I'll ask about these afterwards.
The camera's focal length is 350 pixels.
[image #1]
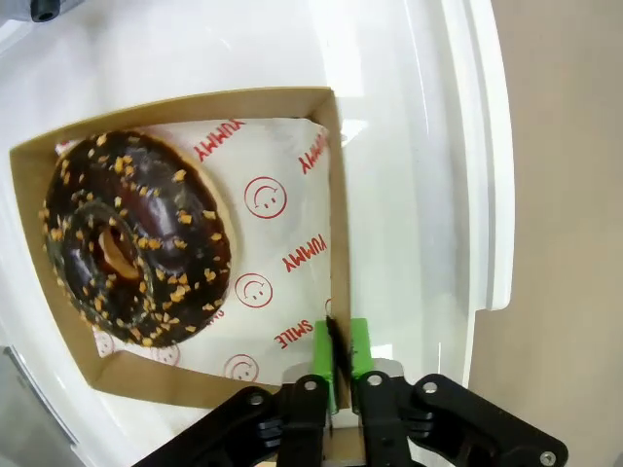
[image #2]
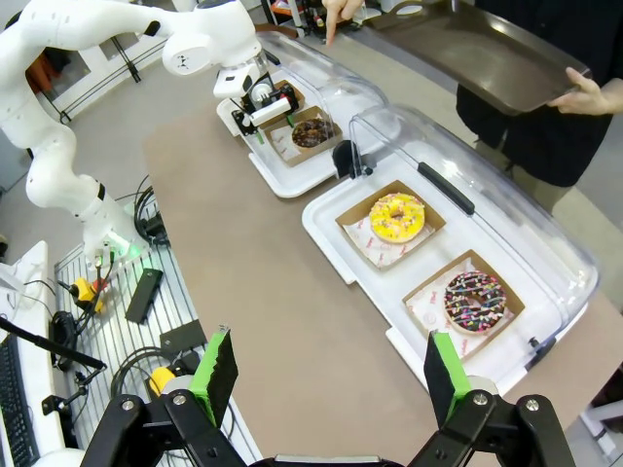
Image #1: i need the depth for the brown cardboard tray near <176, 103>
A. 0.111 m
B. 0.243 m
A.
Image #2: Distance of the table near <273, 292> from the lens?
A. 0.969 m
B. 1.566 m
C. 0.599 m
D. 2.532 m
C.
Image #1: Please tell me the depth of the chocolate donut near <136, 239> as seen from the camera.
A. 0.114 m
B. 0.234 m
A.
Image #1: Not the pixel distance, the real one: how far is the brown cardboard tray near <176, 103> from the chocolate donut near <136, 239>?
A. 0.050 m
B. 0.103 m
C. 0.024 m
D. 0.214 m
A.
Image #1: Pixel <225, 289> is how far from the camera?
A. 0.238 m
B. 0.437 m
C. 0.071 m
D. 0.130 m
D.
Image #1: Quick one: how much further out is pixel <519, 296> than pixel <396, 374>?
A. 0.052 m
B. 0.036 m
A.
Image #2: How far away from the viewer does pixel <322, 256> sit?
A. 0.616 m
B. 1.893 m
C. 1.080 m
A.
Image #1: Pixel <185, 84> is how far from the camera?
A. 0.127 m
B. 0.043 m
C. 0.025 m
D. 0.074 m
A.
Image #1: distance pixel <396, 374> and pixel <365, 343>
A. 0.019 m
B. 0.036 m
A.
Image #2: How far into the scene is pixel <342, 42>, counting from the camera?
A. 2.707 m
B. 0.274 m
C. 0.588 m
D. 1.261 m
A.
